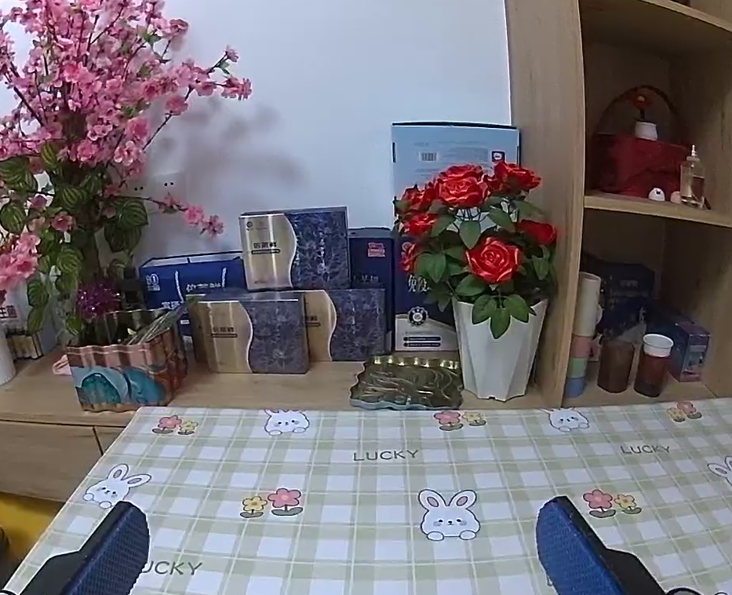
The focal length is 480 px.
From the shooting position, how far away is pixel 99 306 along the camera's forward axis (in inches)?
39.82

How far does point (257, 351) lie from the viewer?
97.4 centimetres

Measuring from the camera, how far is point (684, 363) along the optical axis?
0.881 meters

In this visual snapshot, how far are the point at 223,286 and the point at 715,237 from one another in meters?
1.092

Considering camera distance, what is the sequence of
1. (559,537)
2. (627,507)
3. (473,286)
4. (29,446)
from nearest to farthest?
(559,537) → (627,507) → (473,286) → (29,446)

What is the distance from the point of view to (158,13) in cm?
96.0

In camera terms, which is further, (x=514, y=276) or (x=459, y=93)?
(x=459, y=93)

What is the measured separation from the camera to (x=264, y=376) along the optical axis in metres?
0.973

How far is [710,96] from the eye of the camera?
78.4 centimetres

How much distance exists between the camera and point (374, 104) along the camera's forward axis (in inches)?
40.43

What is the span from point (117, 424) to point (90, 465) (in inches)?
5.90

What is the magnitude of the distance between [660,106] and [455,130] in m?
0.505

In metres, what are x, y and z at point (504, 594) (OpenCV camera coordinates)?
(0.145, 0.293, 0.406)

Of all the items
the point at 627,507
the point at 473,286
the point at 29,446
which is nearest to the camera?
the point at 627,507

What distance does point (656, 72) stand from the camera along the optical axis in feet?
3.051

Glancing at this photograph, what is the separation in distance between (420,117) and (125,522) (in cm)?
106.1

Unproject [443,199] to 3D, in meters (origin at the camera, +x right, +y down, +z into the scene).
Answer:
(0.118, -0.149, 0.718)

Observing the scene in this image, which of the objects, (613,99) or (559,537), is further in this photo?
(613,99)

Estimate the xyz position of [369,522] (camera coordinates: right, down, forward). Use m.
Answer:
(0.007, 0.262, 0.523)

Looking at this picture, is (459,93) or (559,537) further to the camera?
(459,93)

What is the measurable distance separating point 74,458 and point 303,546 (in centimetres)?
66.4

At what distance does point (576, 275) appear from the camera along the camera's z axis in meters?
0.741

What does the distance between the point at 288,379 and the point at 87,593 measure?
905 mm
